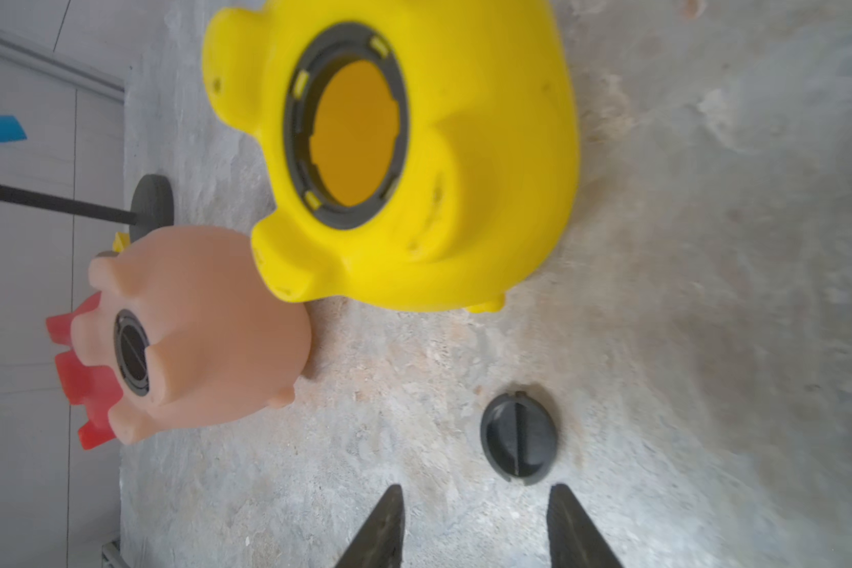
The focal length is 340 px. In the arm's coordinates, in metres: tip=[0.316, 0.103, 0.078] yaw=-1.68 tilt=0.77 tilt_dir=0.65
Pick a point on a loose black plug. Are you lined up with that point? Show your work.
Loose black plug: at (518, 438)
Where the gripper would land if lowered straight down: (561, 439)
Offset right in the picture ≈ -0.019 m
Offset up in the picture ≈ -0.002 m
Picture right, in the arm's axes = (cos(yaw), sin(yaw)) = (cos(-1.68), sin(-1.68)) = (-0.109, -0.994)
Picture up, in the arm's axes = (-sin(yaw), cos(yaw)) = (0.994, -0.109)
Move = offset right · picture right + offset up · picture up = -0.019 · (-0.109, -0.994) + (-0.002) · (0.994, -0.109) = (0.000, 0.019) m
New position = tip + move = (0.316, 0.103) + (0.000, 0.019) = (0.316, 0.122) m
Distance to move = √(0.000² + 0.019²) = 0.019 m
Lined up (within 0.02 m)? 0.019 < 0.02, so yes
